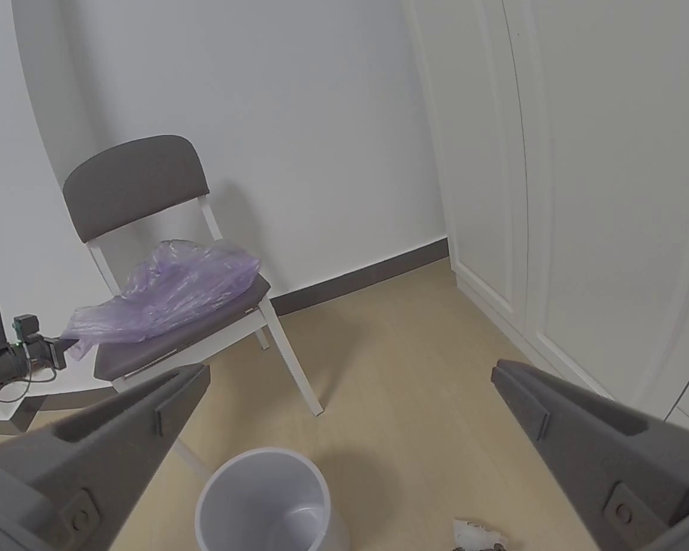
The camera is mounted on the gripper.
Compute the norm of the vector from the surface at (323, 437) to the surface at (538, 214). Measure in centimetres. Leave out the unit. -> 72.9
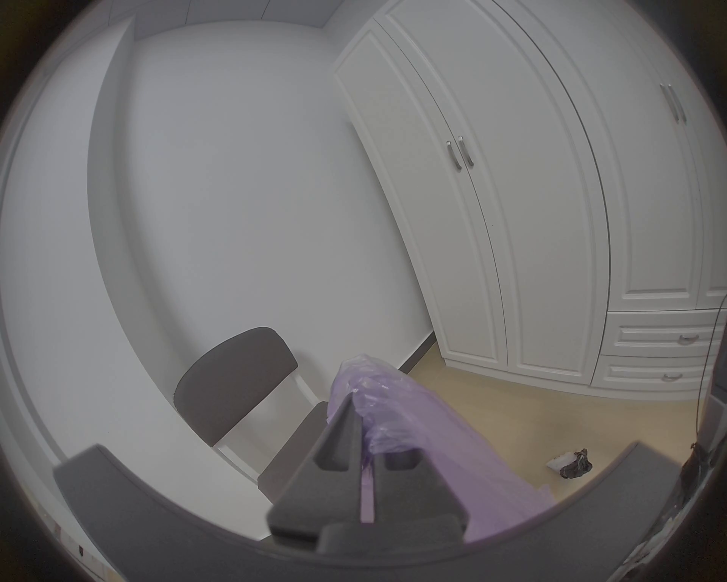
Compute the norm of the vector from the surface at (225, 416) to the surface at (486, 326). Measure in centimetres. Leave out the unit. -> 101.9
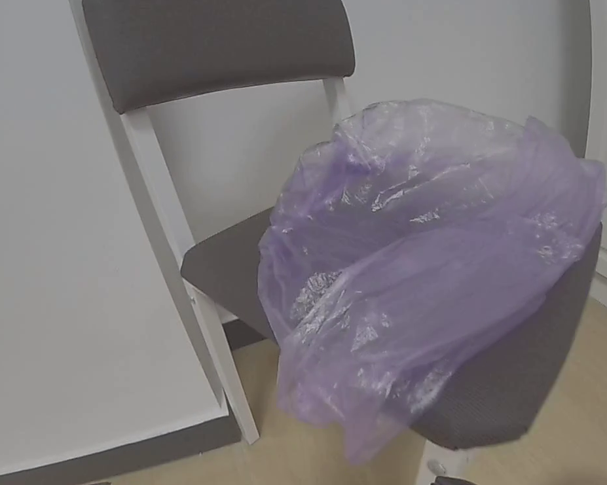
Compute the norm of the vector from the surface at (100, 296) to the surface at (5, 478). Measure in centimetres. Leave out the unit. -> 52.9
